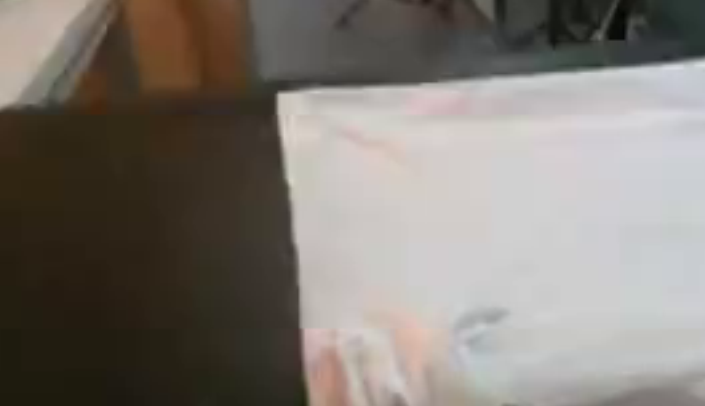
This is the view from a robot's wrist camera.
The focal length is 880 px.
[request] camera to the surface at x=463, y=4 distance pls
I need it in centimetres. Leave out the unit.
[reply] 344
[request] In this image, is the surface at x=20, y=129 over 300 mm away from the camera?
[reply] yes
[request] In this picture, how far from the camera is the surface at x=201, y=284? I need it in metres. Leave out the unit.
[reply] 0.35
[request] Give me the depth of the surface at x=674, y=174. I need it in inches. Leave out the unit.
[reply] 15
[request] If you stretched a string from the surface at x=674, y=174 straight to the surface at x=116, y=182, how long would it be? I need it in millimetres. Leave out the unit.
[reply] 264
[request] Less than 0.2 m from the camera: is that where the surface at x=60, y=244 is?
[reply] no
